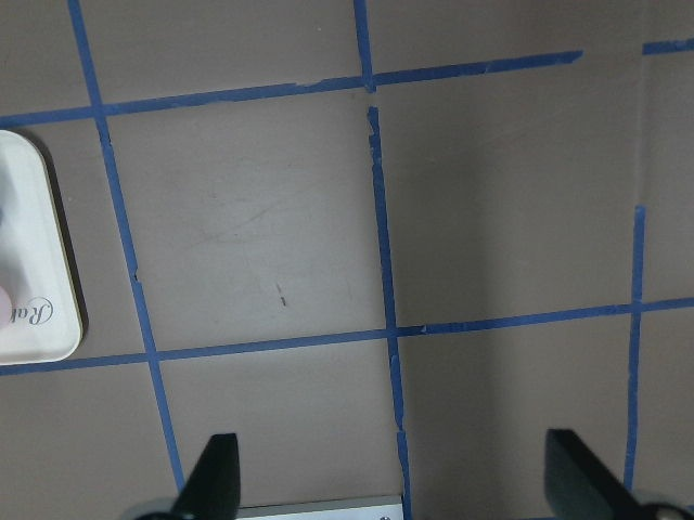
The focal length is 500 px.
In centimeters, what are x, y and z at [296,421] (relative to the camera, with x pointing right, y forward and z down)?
(-5.6, 52.6, 16.8)

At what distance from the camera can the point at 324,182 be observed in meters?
0.462

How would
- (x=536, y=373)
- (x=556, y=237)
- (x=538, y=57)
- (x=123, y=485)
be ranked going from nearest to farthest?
(x=538, y=57)
(x=556, y=237)
(x=536, y=373)
(x=123, y=485)

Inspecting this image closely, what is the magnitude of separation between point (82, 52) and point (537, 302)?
0.473 metres

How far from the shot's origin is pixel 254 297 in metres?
0.491

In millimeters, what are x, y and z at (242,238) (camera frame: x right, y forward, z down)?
(-102, 476, -22)

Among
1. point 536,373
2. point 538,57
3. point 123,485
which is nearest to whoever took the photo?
point 538,57

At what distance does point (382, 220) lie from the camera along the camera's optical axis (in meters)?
0.471

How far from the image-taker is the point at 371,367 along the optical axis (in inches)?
20.10

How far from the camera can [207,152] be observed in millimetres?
455

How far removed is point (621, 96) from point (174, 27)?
0.394 m

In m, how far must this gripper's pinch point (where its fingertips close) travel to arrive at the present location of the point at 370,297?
0.332

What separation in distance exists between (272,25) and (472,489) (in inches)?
19.94

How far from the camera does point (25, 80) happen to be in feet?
1.437

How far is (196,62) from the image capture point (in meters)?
0.435

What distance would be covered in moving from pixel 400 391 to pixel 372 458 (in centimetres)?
8.5

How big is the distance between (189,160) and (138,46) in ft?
0.340

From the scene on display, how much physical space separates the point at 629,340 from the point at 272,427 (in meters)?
0.374

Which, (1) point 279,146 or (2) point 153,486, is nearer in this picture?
(1) point 279,146

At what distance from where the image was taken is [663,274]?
486 mm

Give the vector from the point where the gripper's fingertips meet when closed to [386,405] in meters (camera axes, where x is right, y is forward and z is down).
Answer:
(0.025, 0.361, 0.092)

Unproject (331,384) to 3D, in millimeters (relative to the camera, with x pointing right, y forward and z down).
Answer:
(-19, 515, 125)

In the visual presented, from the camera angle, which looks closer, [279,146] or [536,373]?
[279,146]

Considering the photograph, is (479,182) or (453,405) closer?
(479,182)

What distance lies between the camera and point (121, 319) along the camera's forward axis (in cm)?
49.6

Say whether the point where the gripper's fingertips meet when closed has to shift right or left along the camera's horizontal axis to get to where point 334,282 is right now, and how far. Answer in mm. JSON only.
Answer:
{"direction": "left", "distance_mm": 28}

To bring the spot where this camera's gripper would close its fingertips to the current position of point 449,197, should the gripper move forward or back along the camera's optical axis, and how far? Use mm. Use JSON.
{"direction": "forward", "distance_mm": 306}
